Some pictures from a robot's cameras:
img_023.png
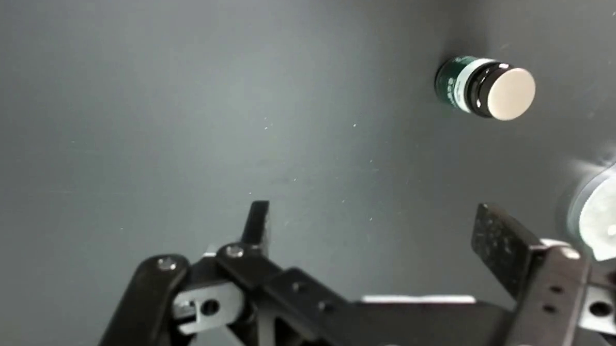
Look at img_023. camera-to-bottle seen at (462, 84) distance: 454mm
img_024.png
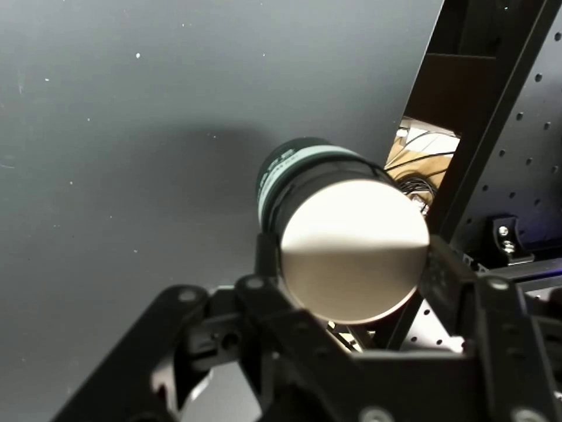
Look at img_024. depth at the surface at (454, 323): 138mm
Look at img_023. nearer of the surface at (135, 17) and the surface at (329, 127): the surface at (135, 17)
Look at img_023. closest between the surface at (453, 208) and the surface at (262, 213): the surface at (262, 213)
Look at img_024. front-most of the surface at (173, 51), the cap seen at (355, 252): the cap seen at (355, 252)
